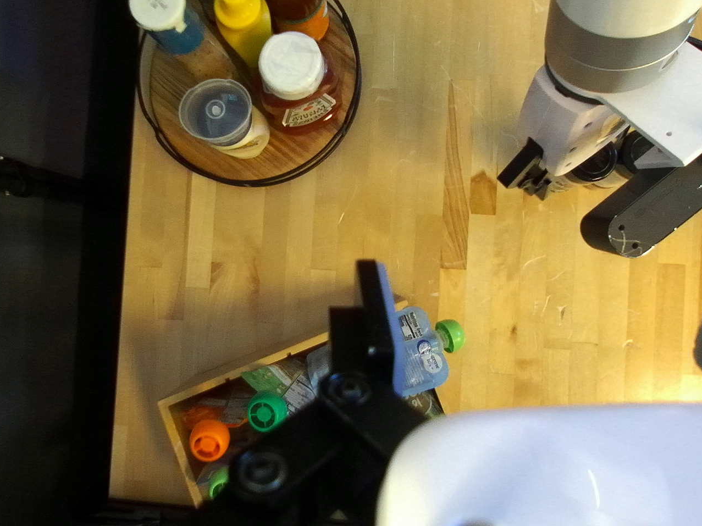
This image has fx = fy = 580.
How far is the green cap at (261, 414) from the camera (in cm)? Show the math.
Physical size: about 3.5 cm
Endpoints: (251, 425), (280, 396)
Size in the image = sqrt((280 - 251)^2 + (425 - 396)^2) = 41 px
Depth = focal length * physical size / size in the image = 580 * 3.5 / 41 = 49.5 cm
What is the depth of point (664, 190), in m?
0.402
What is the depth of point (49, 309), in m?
0.787
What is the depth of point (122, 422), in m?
0.657
